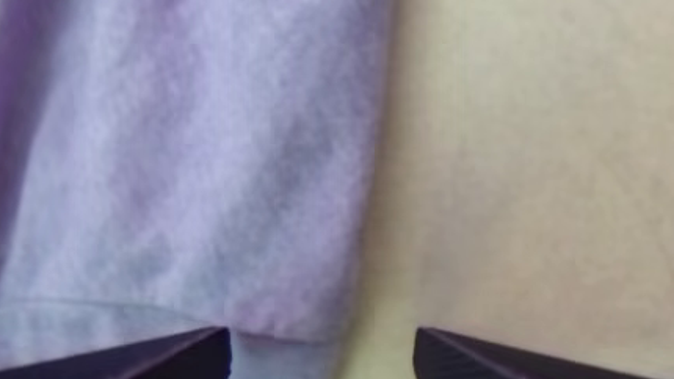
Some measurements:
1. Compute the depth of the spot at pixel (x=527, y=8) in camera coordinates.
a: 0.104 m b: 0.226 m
a
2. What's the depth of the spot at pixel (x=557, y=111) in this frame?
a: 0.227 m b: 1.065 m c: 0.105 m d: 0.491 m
c
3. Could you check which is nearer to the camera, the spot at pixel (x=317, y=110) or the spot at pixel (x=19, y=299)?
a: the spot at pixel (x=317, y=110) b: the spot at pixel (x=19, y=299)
a
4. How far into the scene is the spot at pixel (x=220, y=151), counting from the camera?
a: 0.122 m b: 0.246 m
a
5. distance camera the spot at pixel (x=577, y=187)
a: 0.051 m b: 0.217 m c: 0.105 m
c
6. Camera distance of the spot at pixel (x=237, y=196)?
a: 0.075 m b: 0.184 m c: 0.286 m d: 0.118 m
d
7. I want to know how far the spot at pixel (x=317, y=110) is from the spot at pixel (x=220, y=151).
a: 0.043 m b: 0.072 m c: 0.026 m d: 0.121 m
c
